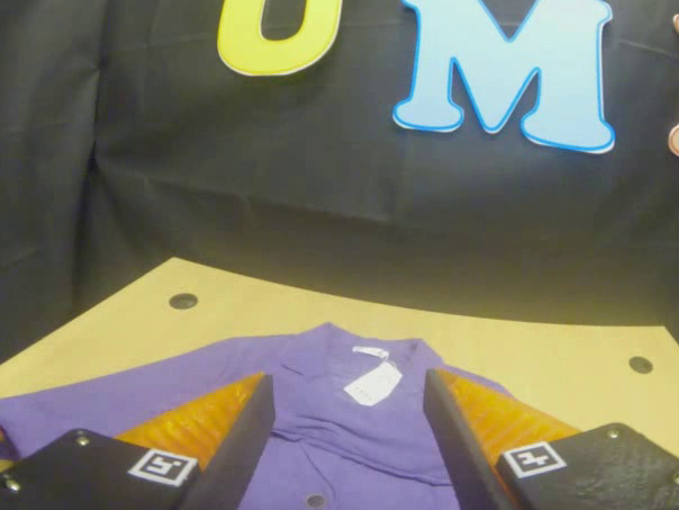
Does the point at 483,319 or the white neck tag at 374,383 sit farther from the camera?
the point at 483,319

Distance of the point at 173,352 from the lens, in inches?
approximately 18.9 inches

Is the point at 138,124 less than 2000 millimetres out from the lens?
yes

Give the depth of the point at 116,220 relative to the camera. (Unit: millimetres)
approximately 829 millimetres

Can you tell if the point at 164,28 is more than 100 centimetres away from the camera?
no

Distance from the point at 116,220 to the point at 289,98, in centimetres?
approximately 60.9 centimetres

